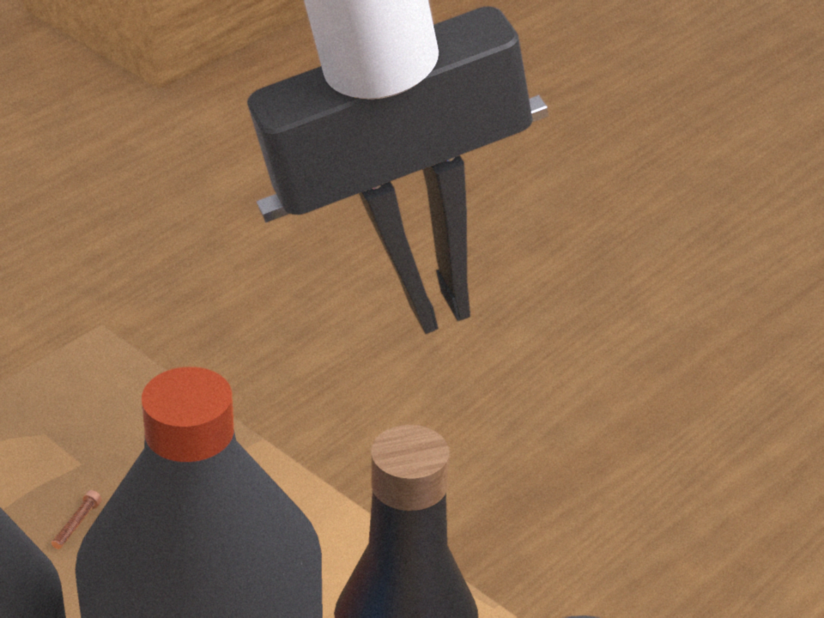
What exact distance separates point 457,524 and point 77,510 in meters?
1.132

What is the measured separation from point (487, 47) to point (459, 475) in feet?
4.675

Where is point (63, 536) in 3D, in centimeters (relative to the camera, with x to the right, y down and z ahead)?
(-18.3, 11.9, 100.5)

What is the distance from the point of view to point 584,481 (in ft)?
7.146

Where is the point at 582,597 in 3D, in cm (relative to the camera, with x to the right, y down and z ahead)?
(18.2, 30.8, 203.9)

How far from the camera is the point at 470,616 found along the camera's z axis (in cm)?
78.2

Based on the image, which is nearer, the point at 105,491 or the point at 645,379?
the point at 105,491

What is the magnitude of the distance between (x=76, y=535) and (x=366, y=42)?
0.381 metres

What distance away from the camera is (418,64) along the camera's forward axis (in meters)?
0.770

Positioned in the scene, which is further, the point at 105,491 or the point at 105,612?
the point at 105,491

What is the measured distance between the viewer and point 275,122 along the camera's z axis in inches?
30.62

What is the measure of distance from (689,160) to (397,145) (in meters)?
1.932

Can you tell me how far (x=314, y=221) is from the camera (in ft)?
8.387

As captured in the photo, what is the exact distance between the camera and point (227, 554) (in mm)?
647

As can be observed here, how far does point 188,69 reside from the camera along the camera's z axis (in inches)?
111.26

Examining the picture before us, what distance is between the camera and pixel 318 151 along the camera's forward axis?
788 mm

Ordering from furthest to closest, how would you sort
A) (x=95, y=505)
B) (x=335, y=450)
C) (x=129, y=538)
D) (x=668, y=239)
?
(x=668, y=239)
(x=335, y=450)
(x=95, y=505)
(x=129, y=538)
